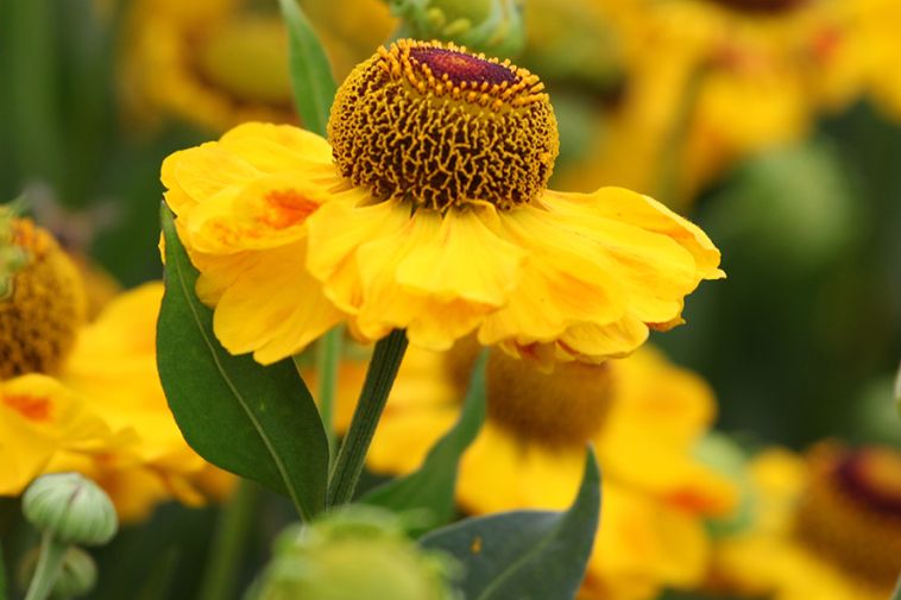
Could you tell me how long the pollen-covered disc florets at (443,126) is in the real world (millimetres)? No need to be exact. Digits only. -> 21
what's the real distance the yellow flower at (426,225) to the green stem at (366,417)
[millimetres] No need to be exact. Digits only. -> 22
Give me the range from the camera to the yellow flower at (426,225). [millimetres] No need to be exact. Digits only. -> 277
